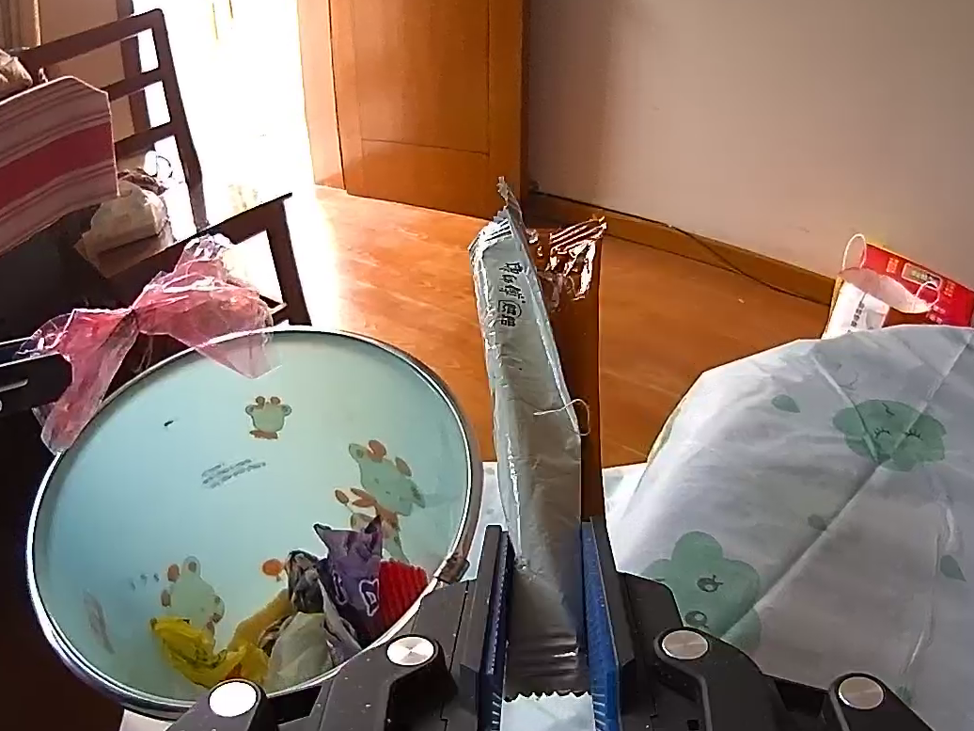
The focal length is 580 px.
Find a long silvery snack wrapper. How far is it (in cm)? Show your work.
Position in the image: (536, 433)
Edge pixels: (496, 445), (579, 438)
Apparent size = √((579 − 496)² + (445 − 438)²) = 83 px
Actual size ≈ 1.7 cm
Depth = focal length × actual size ÷ apparent size = 580 × 1.7 ÷ 83 = 11.9 cm
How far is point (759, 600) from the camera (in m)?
0.174
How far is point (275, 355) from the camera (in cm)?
31.1
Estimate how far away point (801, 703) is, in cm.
6.7
